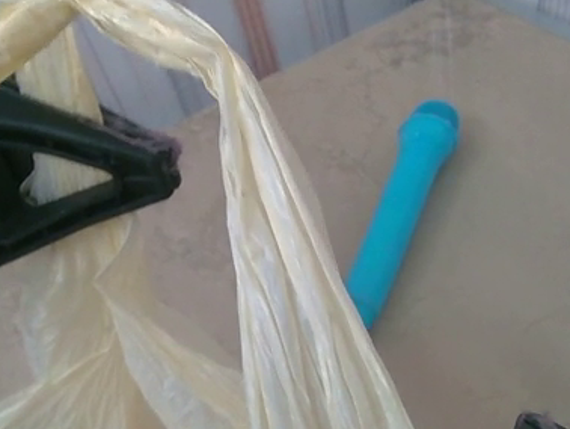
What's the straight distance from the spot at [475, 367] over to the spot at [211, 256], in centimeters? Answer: 23.7
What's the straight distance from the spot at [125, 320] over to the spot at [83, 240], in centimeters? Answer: 2.8
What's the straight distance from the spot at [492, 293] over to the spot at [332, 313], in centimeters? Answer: 37.5
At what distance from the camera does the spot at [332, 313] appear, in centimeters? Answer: 9.4
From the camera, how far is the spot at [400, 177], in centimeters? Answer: 49.6
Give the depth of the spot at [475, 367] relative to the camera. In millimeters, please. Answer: 403
